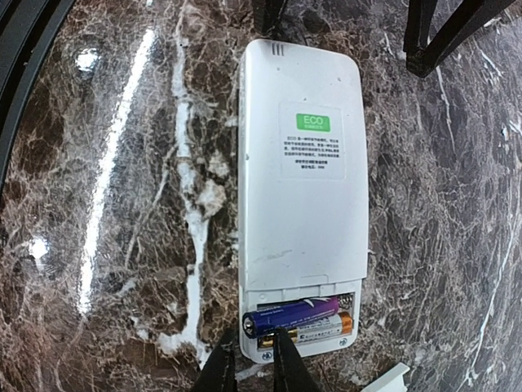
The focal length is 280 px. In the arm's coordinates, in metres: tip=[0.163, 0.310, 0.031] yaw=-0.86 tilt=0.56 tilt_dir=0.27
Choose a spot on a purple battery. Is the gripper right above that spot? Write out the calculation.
Purple battery: at (259, 322)
Going straight down, the gripper lands at: (245, 324)
Gap right in the image: about 0.002 m
Gap up in the image: about 0.007 m
Image right, in the arm's axes = (cos(yaw), sin(yaw)) = (cos(-0.86), sin(-0.86)) = (0.652, -0.758)
Image up, in the arm's axes = (-sin(yaw), cos(yaw)) = (0.758, 0.652)
Move = gap right * image right + gap up * image up = 0.002 * (0.652, -0.758) + 0.007 * (0.758, 0.652) = (0.007, 0.003) m
Goal = tip + move = (0.163, 0.310) + (0.007, 0.003) = (0.170, 0.313) m
Length of the move = sqrt(0.007^2 + 0.003^2) = 0.008 m
Lined up (within 0.02 m)? 0.008 < 0.02, so yes
